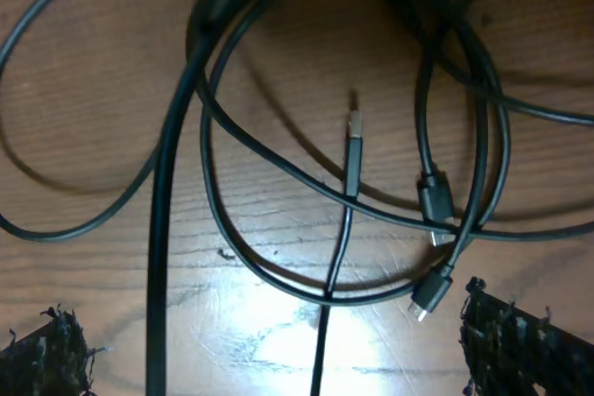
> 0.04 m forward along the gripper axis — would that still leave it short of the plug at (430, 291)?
yep
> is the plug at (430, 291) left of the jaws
nope
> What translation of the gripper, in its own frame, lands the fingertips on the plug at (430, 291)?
right by 0.082 m / down by 0.045 m / forward by 0.077 m
